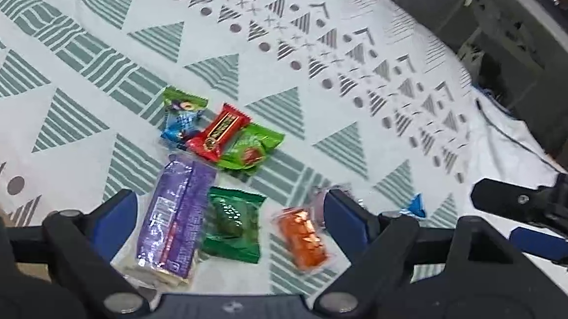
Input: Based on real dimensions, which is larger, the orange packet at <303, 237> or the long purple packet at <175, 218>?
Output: the long purple packet
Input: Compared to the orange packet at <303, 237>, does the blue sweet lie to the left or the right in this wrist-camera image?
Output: left
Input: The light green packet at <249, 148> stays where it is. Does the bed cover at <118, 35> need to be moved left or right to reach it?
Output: right
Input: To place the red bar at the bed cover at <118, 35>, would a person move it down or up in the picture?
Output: up
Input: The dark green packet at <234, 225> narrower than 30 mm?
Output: no
